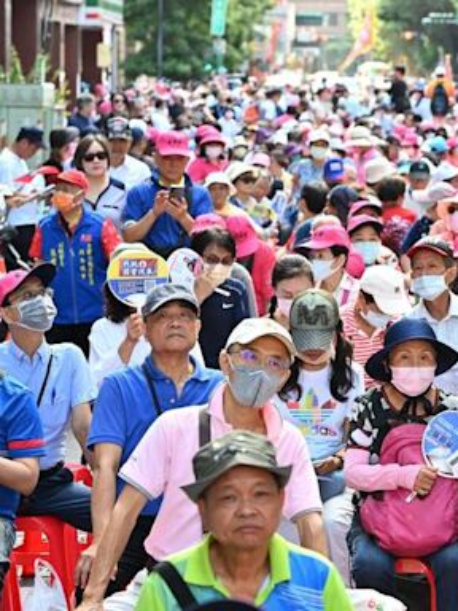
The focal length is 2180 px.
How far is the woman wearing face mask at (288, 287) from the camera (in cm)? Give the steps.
Endpoints: (304, 257), (270, 318)
Real size ≈ 36.7 cm
Size in the image = √((304 - 270)² + (318 - 257)²) = 70 px
Distance = focal length · real size / size in the image = 2180 · 36.7 / 70 = 1142.9 cm
